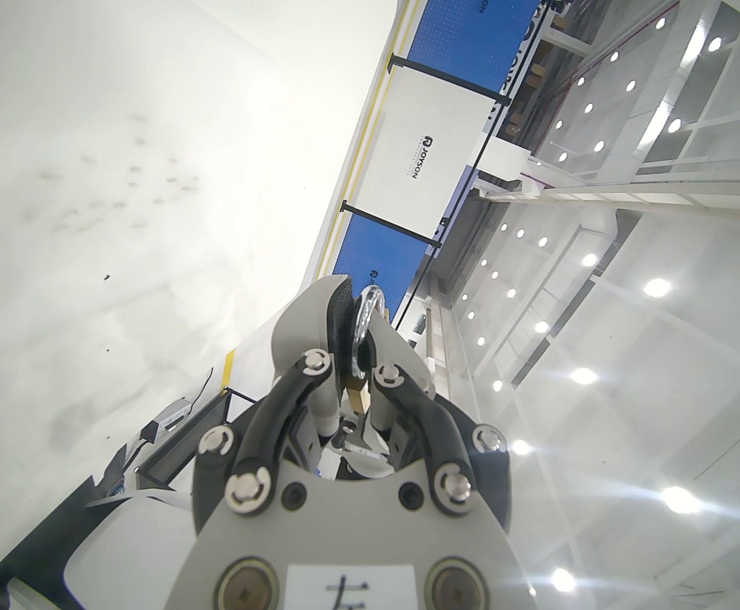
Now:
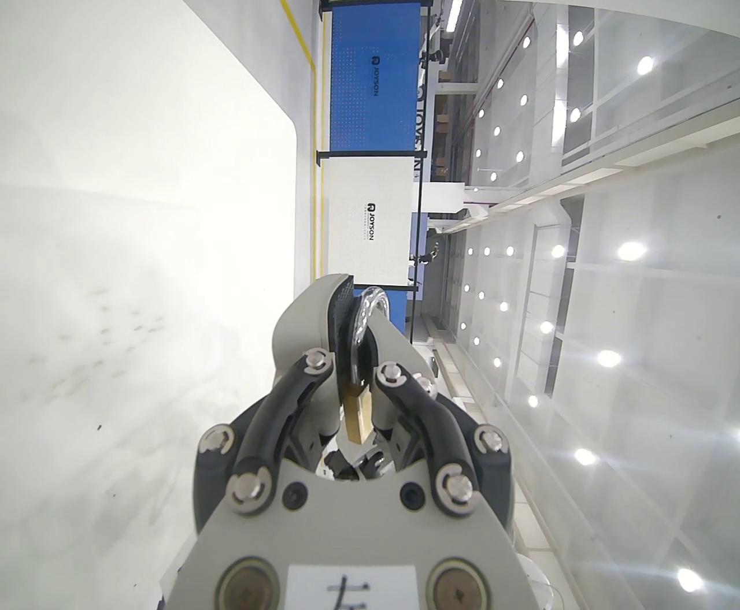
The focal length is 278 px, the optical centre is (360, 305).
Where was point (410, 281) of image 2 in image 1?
[436, 235]
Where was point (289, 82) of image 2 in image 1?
out of view
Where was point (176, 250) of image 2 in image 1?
[233, 101]
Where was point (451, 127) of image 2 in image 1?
[543, 83]
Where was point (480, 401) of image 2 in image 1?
[450, 368]
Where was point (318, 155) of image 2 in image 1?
[392, 59]
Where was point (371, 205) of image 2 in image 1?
[428, 139]
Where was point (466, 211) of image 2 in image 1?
[518, 184]
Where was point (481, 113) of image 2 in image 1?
[580, 81]
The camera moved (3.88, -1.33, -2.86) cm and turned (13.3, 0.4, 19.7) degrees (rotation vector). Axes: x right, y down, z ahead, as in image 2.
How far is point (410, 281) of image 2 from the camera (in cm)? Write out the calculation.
Same point in image 1: (436, 235)
Lens distortion: small
With the camera's turn undone = (436, 235) rotated by (-13.3, -0.4, -19.7) degrees = (415, 280)
Parallax in x = 415 - 410 = 5 px, too small to triangulate
Depth: about 322.2 cm
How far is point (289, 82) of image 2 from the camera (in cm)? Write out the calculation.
Same point in image 1: out of view, so can't triangulate
Depth: about 213.9 cm
